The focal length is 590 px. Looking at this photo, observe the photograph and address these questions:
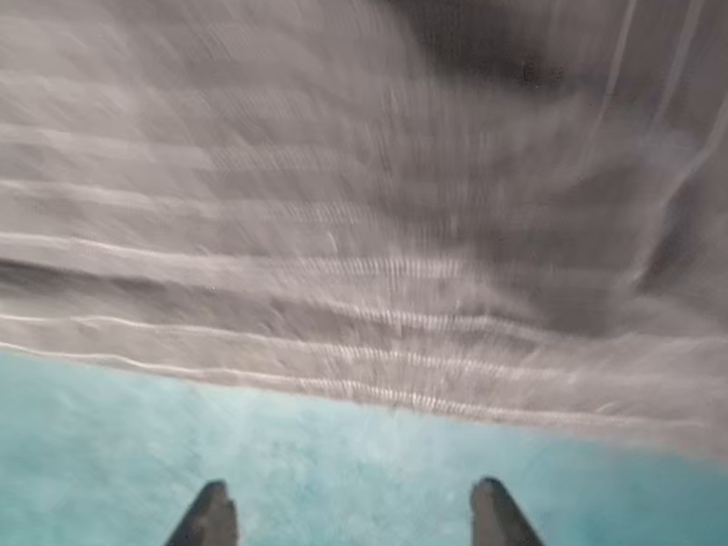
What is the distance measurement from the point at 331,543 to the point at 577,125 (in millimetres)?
141

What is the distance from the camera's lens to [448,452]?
0.18 metres

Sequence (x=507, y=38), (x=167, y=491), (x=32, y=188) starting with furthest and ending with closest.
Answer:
(x=167, y=491) → (x=32, y=188) → (x=507, y=38)

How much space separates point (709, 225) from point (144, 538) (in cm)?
18.9

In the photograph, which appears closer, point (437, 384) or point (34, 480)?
point (437, 384)

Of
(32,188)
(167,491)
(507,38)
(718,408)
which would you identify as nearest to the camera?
(507,38)

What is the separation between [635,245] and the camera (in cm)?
14.8

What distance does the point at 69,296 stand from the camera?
16.3 cm

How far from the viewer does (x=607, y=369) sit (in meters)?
0.17

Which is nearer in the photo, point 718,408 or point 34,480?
point 718,408

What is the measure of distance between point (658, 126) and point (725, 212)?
0.03m

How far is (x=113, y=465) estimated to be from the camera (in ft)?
0.63

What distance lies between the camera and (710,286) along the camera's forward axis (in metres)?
0.15

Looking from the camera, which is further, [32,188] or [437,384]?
[437,384]

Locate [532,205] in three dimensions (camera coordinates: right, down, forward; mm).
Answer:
(40, -16, 145)

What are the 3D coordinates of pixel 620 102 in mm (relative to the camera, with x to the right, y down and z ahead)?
(57, -36, 132)

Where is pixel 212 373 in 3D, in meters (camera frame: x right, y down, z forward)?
(-0.044, 0.026, 0.172)

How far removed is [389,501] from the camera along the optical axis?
19.0 cm

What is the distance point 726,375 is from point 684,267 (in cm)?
3.3

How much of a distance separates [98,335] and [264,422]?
5.3cm

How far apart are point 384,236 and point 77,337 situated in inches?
3.65

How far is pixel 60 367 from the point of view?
0.17 meters

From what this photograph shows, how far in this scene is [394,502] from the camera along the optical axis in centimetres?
19.0
